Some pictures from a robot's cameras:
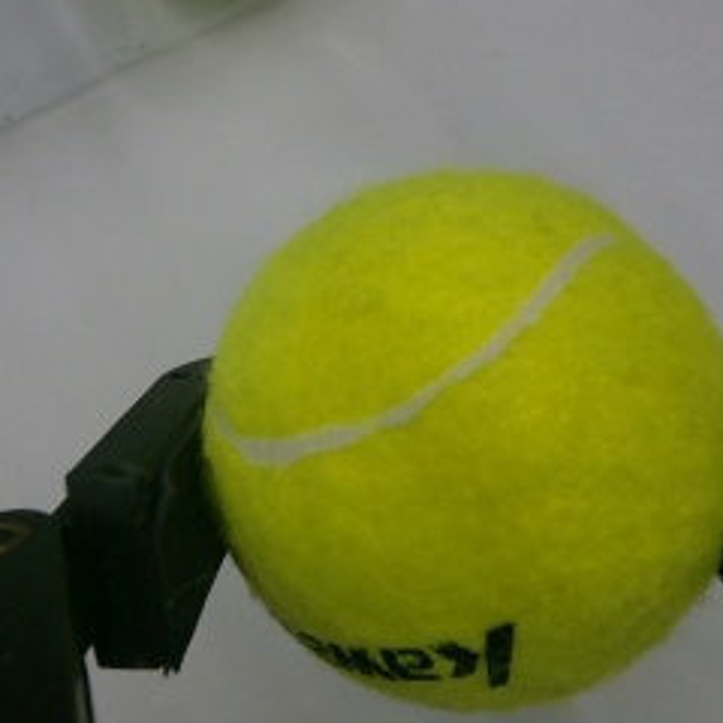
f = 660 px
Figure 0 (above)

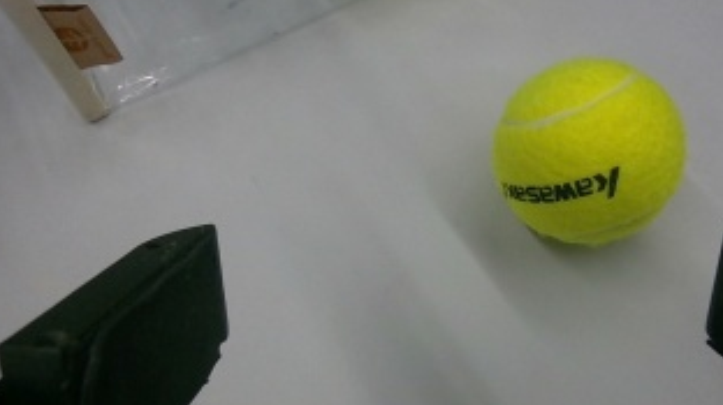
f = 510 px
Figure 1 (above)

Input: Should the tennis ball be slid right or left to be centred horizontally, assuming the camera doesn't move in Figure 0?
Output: left
